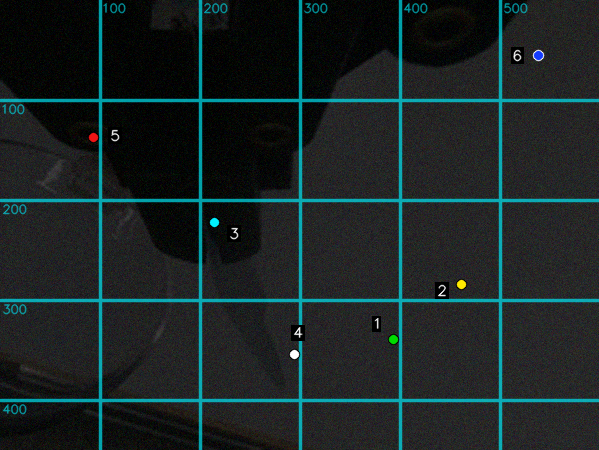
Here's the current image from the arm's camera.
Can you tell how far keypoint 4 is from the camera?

Approximately 30.8 cm

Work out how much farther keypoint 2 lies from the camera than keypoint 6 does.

Approximately 4.8 cm

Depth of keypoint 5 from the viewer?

Approximately 8.0 cm

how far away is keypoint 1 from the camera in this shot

Approximately 29.7 cm

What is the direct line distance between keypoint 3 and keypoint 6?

Approximately 18.7 cm

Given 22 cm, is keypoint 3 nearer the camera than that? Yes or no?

Yes

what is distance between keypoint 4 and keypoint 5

Approximately 24.6 cm

